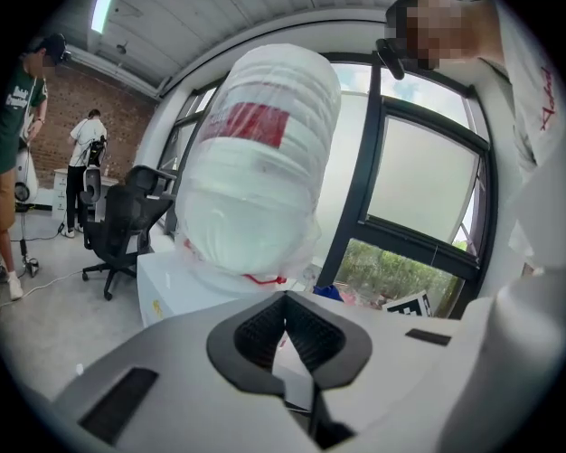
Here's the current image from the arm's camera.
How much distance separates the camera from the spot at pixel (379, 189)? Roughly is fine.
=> about 63 cm
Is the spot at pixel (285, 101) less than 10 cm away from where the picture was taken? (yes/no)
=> no
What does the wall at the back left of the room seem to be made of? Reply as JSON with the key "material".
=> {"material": "brick"}
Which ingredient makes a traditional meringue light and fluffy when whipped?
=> Egg whites
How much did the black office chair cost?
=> The photo doesn't show what the chair cost, so I can't tell.
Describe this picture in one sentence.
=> A wide-angle view past a dark gripper shows a large plastic-wrapped water bottle standing on a white surface near big dark-framed windows, with several people and a black office chair in the room.
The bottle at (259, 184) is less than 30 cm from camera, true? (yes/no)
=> yes
